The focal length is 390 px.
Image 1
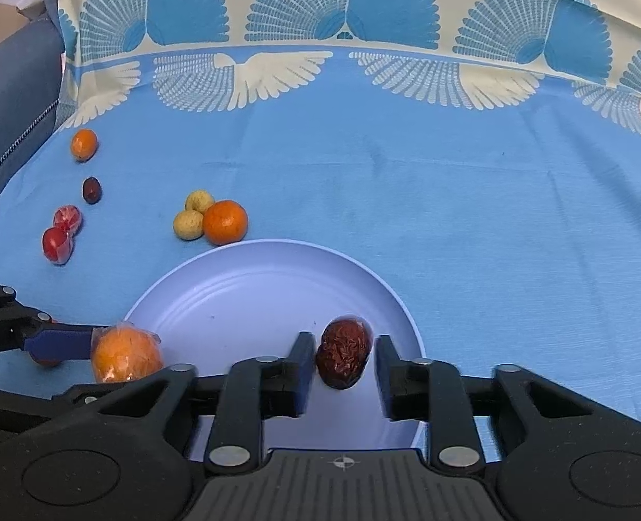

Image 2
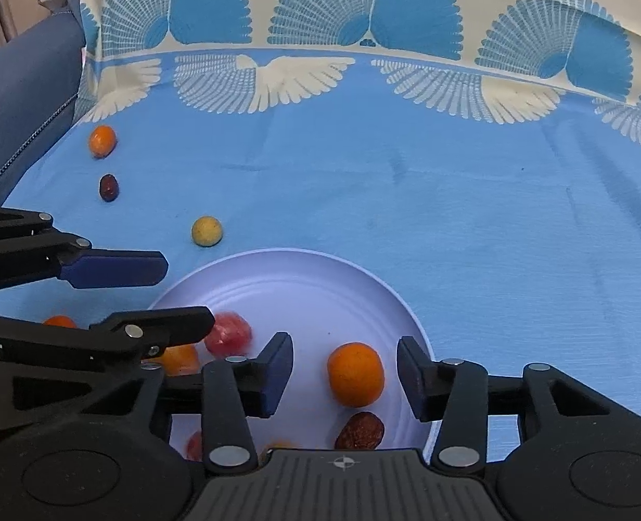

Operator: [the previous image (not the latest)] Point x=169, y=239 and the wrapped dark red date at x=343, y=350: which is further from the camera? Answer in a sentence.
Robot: In terms of distance to the camera, between point x=169, y=239 and the wrapped dark red date at x=343, y=350 the larger belongs to point x=169, y=239.
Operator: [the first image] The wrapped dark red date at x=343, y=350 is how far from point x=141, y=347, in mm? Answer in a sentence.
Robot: The real-world distance between point x=141, y=347 and the wrapped dark red date at x=343, y=350 is approximately 113 mm.
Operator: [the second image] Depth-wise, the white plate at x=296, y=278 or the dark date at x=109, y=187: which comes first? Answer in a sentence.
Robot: Out of the white plate at x=296, y=278 and the dark date at x=109, y=187, closest to the camera is the white plate.
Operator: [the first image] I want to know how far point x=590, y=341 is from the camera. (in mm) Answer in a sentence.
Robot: The distance from the camera to point x=590, y=341 is 229 mm.
